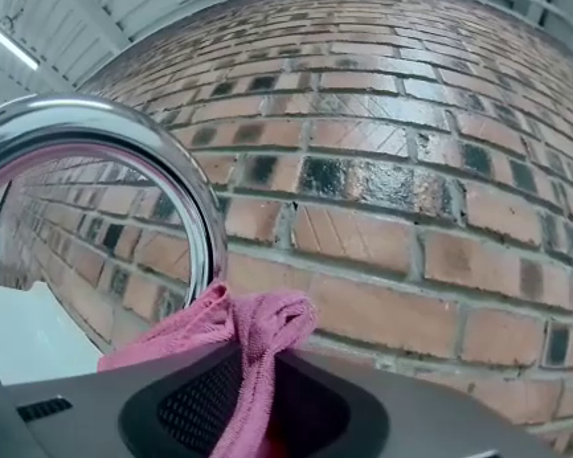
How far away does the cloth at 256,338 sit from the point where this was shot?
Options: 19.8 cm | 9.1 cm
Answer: 9.1 cm
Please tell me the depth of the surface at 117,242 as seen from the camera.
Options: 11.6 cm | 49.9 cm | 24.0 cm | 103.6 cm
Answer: 24.0 cm
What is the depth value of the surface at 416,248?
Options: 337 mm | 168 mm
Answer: 168 mm
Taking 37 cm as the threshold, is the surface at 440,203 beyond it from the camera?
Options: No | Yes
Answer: No
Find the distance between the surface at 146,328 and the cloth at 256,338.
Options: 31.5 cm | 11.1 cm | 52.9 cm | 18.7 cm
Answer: 18.7 cm
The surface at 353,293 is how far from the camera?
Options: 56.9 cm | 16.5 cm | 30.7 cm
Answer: 16.5 cm
